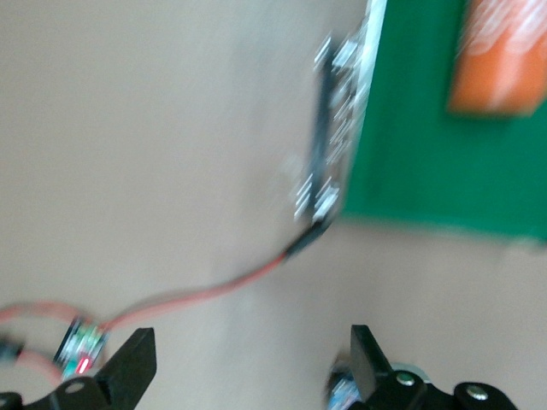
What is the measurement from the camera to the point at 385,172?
8.59 inches

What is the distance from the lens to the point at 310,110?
274 mm

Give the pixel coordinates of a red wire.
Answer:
(214,290)

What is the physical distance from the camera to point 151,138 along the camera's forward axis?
280 mm

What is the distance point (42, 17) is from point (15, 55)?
1.51 inches

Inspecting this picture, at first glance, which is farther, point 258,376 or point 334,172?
point 258,376

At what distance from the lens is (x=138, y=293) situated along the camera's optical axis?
12.19 inches

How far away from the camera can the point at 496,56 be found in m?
0.189

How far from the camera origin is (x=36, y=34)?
10.35 inches

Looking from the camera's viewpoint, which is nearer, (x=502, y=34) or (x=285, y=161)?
(x=502, y=34)

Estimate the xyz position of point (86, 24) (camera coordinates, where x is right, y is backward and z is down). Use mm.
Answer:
(-151, -261, -147)

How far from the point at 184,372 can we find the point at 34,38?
32.3 cm

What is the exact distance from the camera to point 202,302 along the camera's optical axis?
12.25 inches

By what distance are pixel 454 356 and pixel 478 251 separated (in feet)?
0.354

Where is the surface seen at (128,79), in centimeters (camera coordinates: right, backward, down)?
(-12.1, -27.0, -10.6)

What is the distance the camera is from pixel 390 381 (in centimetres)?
10.5

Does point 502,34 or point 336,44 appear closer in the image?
point 502,34

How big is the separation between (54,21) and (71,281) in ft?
0.729
